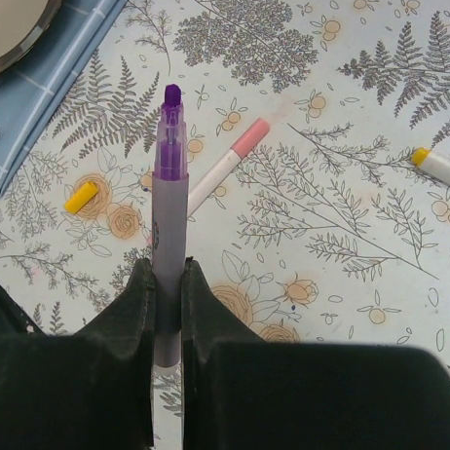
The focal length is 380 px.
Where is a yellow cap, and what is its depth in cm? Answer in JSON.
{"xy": [89, 189], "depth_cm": 31.7}
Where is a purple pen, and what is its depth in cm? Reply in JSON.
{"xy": [170, 181], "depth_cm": 10.9}
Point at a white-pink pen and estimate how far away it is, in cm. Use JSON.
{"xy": [257, 131], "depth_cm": 27.7}
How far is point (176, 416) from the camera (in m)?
0.266
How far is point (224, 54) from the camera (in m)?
0.305
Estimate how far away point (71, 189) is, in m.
0.333
